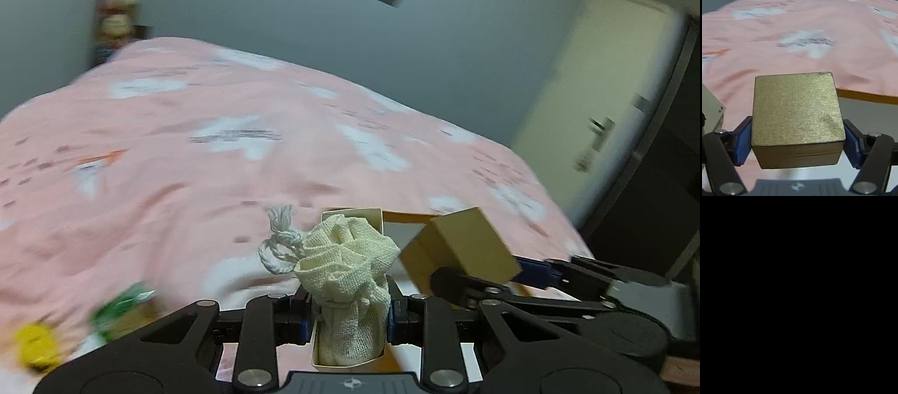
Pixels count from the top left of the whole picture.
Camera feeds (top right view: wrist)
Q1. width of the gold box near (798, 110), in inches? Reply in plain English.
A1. The gold box near (798, 110) is approximately 2.0 inches in width.

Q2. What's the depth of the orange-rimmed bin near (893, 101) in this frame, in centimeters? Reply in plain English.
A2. In this image, the depth of the orange-rimmed bin near (893, 101) is roughly 33.4 centimeters.

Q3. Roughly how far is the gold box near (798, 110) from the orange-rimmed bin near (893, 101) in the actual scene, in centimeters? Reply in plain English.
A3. In the real scene, the gold box near (798, 110) and the orange-rimmed bin near (893, 101) are separated by 25.5 centimeters, point to point.

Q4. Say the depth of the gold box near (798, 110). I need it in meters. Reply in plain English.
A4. From where the picture was taken, the gold box near (798, 110) is about 0.130 meters away.

